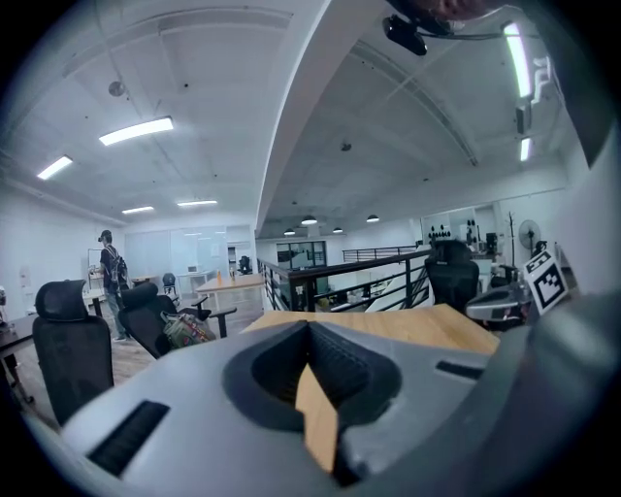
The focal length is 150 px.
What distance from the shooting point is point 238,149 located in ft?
9.274

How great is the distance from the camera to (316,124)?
2318 mm

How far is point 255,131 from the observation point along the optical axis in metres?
2.388

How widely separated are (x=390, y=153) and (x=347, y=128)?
5.110ft

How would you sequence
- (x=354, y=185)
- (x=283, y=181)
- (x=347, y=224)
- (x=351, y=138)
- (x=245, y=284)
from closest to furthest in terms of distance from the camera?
(x=245, y=284)
(x=351, y=138)
(x=283, y=181)
(x=354, y=185)
(x=347, y=224)

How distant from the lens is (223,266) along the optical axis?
4675 millimetres

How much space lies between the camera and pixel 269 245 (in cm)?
616.9

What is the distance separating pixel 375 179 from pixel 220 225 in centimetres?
567.8

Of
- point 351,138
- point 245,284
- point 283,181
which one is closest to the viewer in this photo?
point 245,284

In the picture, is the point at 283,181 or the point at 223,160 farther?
the point at 283,181

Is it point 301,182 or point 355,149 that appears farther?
point 301,182

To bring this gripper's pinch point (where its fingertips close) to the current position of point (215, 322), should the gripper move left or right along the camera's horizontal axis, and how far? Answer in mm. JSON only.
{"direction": "left", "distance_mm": 1776}

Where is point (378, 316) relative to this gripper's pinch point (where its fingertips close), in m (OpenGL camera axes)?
(0.396, -0.344, -0.645)

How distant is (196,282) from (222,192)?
10.674 feet

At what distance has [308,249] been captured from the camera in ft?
20.751

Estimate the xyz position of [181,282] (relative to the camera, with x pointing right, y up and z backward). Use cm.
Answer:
(-414.7, -114.3, -386.1)

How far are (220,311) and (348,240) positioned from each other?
605.7 cm

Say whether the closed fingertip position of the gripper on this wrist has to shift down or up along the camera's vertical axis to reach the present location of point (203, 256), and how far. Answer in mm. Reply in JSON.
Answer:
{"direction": "down", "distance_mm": 240}

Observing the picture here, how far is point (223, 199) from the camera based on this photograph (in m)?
4.778

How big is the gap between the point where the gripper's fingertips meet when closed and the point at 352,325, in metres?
0.729

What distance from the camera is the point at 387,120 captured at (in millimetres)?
2126

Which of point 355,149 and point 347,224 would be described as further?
point 347,224

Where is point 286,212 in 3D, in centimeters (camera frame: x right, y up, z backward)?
(-88.9, 145.1, -577.3)

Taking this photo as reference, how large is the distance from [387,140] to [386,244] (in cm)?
422.0

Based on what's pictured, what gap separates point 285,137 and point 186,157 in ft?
10.813

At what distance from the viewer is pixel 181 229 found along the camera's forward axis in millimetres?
4073

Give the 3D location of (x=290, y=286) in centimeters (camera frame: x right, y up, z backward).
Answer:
(-14.0, -29.9, -110.6)
